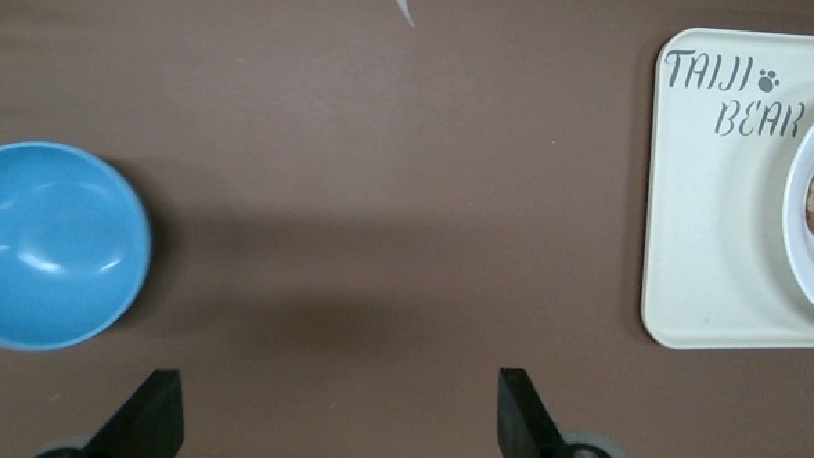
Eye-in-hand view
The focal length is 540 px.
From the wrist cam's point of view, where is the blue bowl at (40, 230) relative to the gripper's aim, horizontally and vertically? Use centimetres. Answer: 22.7 centimeters left; 0.6 centimeters up.
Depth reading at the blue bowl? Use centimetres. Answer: 37.7 centimeters.
